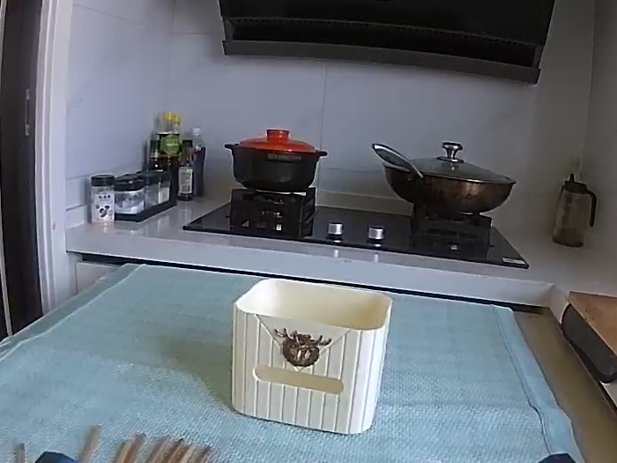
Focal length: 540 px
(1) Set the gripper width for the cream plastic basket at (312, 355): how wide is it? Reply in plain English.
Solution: The cream plastic basket at (312, 355) measures 15.8 cm across.
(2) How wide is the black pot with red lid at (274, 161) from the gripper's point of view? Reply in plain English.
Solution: The breadth of the black pot with red lid at (274, 161) is about 20.3 cm.
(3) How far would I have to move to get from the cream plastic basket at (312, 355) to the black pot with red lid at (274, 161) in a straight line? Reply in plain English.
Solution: distance from the cream plastic basket at (312, 355) to the black pot with red lid at (274, 161) is roughly 78.7 cm
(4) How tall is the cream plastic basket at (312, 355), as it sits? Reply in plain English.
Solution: As it sits, the cream plastic basket at (312, 355) is 12.2 cm tall.
